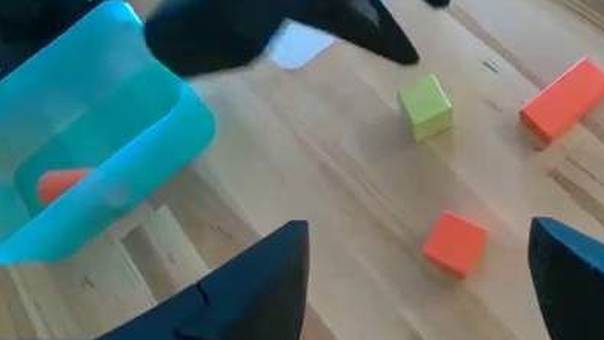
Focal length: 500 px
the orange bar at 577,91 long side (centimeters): 6.4
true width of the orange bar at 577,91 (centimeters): 3.0
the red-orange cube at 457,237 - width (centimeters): 3.2
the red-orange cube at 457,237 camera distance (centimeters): 31.0
